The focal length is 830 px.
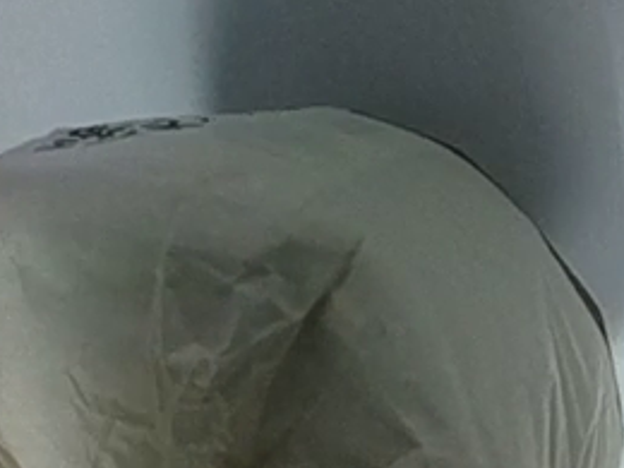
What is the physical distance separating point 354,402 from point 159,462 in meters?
0.022

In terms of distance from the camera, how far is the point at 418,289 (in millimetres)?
83

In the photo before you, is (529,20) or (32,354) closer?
(32,354)

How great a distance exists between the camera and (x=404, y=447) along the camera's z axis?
0.245 ft

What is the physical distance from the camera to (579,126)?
184mm

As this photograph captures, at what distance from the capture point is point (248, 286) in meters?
0.078

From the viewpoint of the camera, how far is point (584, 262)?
19.3 cm

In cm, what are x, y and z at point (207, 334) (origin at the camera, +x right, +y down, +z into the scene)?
(-1.0, 1.0, 7.9)

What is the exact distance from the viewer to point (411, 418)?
0.075 meters

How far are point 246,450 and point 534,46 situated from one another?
13.6 centimetres

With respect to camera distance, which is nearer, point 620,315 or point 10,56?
point 620,315

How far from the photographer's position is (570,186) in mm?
189

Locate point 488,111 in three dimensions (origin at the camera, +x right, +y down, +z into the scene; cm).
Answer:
(4.2, -2.9, 19.3)

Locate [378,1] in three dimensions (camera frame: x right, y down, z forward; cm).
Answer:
(1.6, -5.8, 19.8)

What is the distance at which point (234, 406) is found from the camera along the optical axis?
0.260 feet

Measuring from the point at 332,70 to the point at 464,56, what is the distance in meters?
0.035

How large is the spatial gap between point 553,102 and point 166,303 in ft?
0.435

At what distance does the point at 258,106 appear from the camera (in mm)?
220

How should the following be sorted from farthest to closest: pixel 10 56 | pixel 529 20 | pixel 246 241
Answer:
pixel 10 56 > pixel 529 20 > pixel 246 241

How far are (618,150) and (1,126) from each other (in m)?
0.199

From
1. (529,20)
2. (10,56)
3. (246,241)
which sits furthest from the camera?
(10,56)
